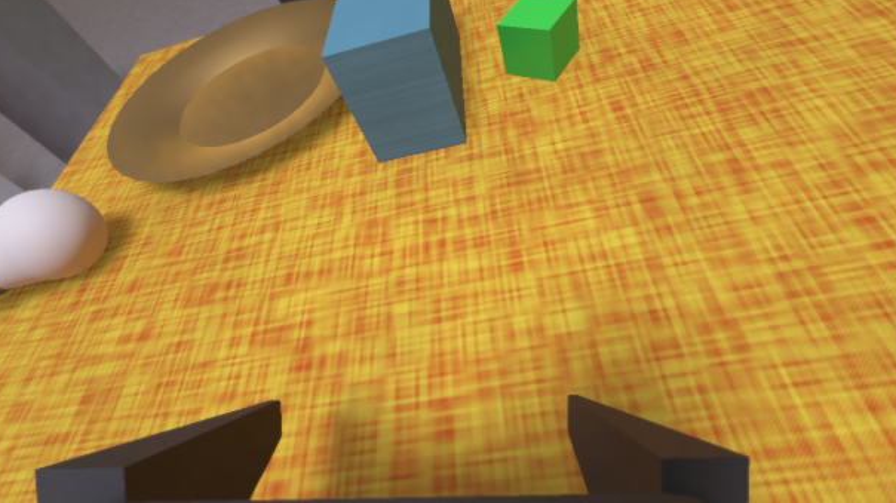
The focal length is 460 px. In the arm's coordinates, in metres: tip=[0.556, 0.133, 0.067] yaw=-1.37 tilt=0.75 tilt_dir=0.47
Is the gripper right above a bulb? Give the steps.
Bulb: pixel (40, 239)
Going straight down, the gripper lands at: (446, 435)
Gap right in the image ≈ -0.180 m
Gap up in the image ≈ 0.091 m
Image right, in the arm's axes = (cos(yaw), sin(yaw)) = (cos(-1.37), sin(-1.37)) = (0.199, -0.980)
Image up, in the arm's axes = (-sin(yaw), cos(yaw)) = (0.980, 0.199)
Move = gap right · image right + gap up · image up = -0.180 · (0.199, -0.980) + 0.091 · (0.980, 0.199) = (0.053, 0.195) m
Goal = tip + move = (0.556, 0.133) + (0.053, 0.195) = (0.609, 0.328) m
Length of the move = √(0.053² + 0.195²) = 0.202 m
Lined up (within 0.02 m)? 0.202 ≥ 0.02, so no
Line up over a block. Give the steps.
Block: pixel (398, 60)
Going straight down, the gripper lands at: (446, 435)
Gap right in the image ≈ -0.006 m
Gap up in the image ≈ 0.132 m
Image right, in the arm's axes = (cos(yaw), sin(yaw)) = (cos(-1.37), sin(-1.37)) = (0.199, -0.980)
Image up, in the arm's axes = (-sin(yaw), cos(yaw)) = (0.980, 0.199)
Move = gap right · image right + gap up · image up = -0.006 · (0.199, -0.980) + 0.132 · (0.980, 0.199) = (0.128, 0.032) m
Goal = tip + move = (0.556, 0.133) + (0.128, 0.032) = (0.684, 0.165) m
Length of the move = √(0.128² + 0.032²) = 0.132 m
Lined up before the move (within 0.02 m)? 0.132 ≥ 0.02, so no
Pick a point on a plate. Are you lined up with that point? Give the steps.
Plate: pixel (227, 95)
Going straight down, the gripper lands at: (446, 435)
Gap right in the image ≈ -0.148 m
Gap up in the image ≈ 0.223 m
Image right, in the arm's axes = (cos(yaw), sin(yaw)) = (cos(-1.37), sin(-1.37)) = (0.199, -0.980)
Image up, in the arm's axes = (-sin(yaw), cos(yaw)) = (0.980, 0.199)
Move = gap right · image right + gap up · image up = -0.148 · (0.199, -0.980) + 0.223 · (0.980, 0.199) = (0.189, 0.189) m
Goal = tip + move = (0.556, 0.133) + (0.189, 0.189) = (0.745, 0.322) m
Length of the move = √(0.189² + 0.189²) = 0.267 m
Lined up (within 0.02 m)? 0.267 ≥ 0.02, so no
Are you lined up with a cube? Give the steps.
Cube: pixel (540, 36)
Going straight down, the gripper lands at: (446, 435)
Gap right in the image ≈ 0.053 m
Gap up in the image ≈ 0.166 m
Image right, in the arm's axes = (cos(yaw), sin(yaw)) = (cos(-1.37), sin(-1.37)) = (0.199, -0.980)
Image up, in the arm's axes = (-sin(yaw), cos(yaw)) = (0.980, 0.199)
Move = gap right · image right + gap up · image up = 0.053 · (0.199, -0.980) + 0.166 · (0.980, 0.199) = (0.173, -0.019) m
Goal = tip + move = (0.556, 0.133) + (0.173, -0.019) = (0.729, 0.114) m
Length of the move = √(0.173² + (-0.019)²) = 0.174 m
Lined up (within 0.02 m)? 0.174 ≥ 0.02, so no
